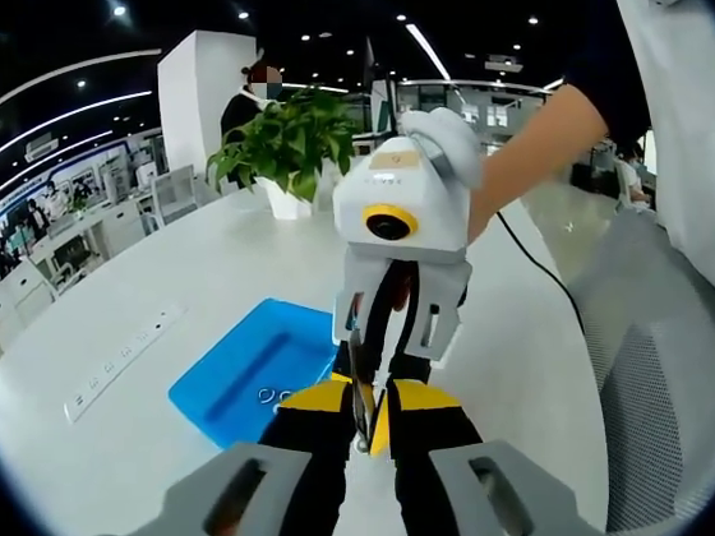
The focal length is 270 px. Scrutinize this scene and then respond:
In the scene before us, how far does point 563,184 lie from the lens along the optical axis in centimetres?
414.1

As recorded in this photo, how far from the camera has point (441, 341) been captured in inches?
5.74

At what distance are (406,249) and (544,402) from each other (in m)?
0.209

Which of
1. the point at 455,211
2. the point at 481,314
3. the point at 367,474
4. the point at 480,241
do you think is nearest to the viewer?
the point at 455,211

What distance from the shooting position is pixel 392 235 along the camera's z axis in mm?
137

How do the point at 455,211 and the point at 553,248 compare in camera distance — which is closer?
the point at 455,211

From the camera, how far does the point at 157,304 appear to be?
39.0 centimetres

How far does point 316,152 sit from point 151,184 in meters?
2.055

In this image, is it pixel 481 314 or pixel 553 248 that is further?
pixel 553 248

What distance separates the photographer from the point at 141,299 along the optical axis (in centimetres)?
40.6

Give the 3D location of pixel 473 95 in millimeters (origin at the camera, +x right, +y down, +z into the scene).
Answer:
(2376, -3593, 4388)

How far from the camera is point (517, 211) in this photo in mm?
627

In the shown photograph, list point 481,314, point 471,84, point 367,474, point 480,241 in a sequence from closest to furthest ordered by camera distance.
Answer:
point 367,474 → point 481,314 → point 480,241 → point 471,84

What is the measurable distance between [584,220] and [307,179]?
3793 millimetres

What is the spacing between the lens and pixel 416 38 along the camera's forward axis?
317.7 centimetres

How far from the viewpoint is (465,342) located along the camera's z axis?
27.9 cm

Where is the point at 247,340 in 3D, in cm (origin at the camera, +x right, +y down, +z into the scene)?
(-12.1, 7.9, 27.1)

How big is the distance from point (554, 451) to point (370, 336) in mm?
198

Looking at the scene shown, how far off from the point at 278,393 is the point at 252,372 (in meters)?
0.046

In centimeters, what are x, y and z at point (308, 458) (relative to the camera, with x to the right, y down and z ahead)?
(-1.5, 5.5, 6.2)

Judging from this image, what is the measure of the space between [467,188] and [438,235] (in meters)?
0.033

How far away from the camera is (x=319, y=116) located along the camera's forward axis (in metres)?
0.566

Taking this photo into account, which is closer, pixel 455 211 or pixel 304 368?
pixel 455 211
